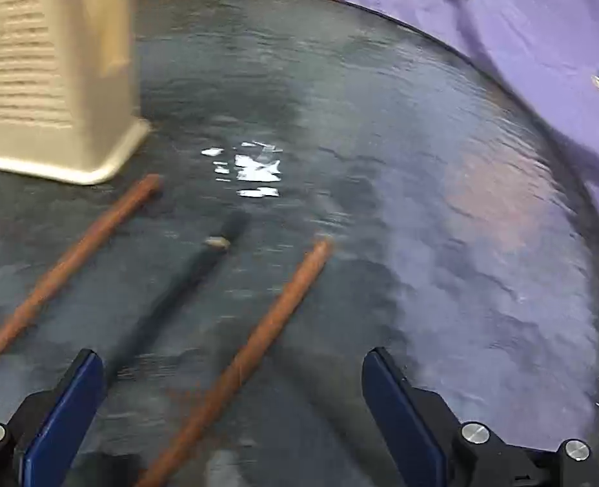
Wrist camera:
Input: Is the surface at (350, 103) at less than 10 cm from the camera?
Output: No
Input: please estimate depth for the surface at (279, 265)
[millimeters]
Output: Estimated at 176 mm.
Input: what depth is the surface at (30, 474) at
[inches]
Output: 2.1 in.
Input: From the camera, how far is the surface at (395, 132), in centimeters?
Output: The surface at (395, 132) sits about 26.5 cm away.
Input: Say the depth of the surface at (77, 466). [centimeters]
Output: 10.5 cm or so.
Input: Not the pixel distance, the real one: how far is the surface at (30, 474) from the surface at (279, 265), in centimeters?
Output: Straight line: 13.4 cm.
